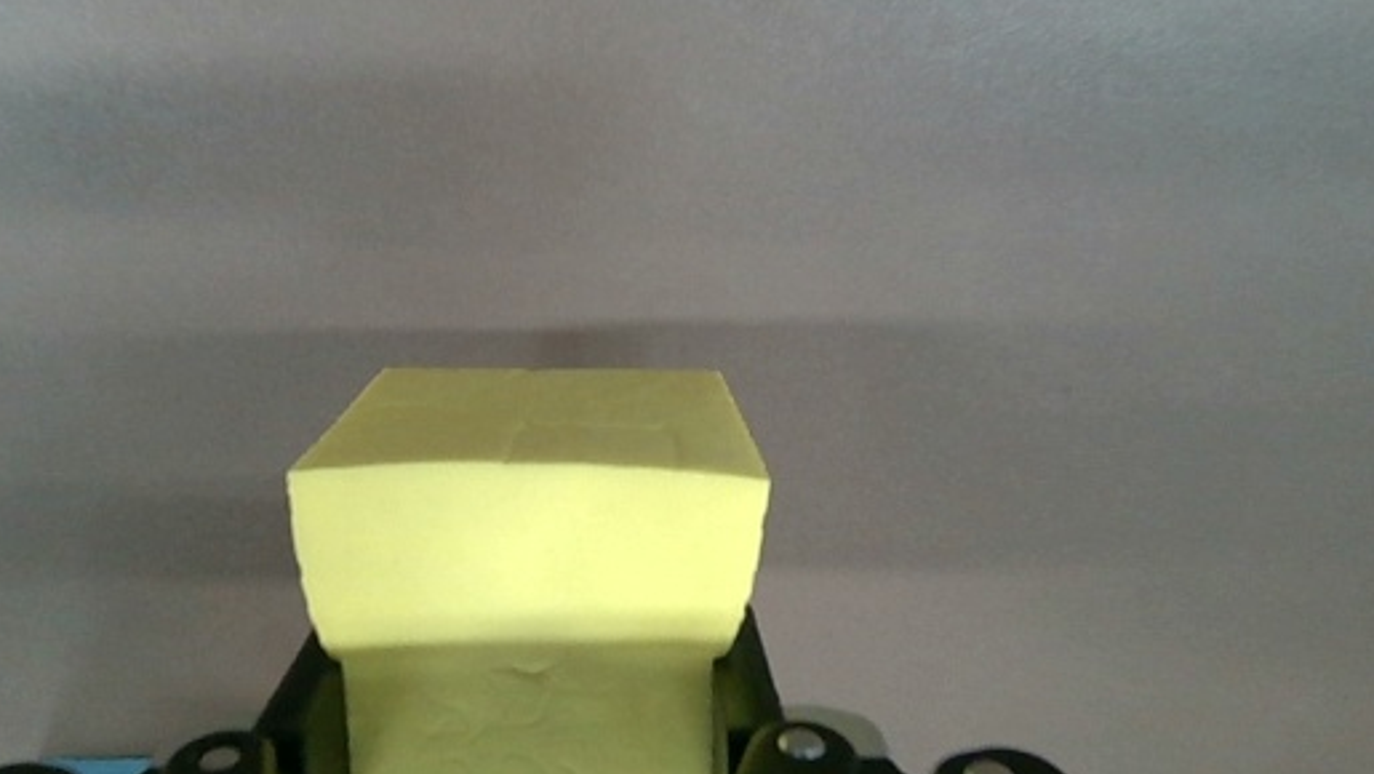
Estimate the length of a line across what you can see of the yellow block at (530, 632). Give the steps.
Real size ≈ 5.4 cm
Edge pixels: (321, 632), (735, 632)
Apparent size = 735 − 321 = 414 px
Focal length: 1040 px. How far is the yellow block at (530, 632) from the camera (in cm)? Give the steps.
Distance = focal length × real size / apparent size = 1040 × 5.4 / 414 = 13.6 cm
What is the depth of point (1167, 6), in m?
0.22
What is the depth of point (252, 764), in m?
0.11
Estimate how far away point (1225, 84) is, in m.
0.22
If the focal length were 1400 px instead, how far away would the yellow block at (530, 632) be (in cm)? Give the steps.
Distance = focal length × real size / apparent size = 1400 × 5.4 / 414 = 18.3 cm
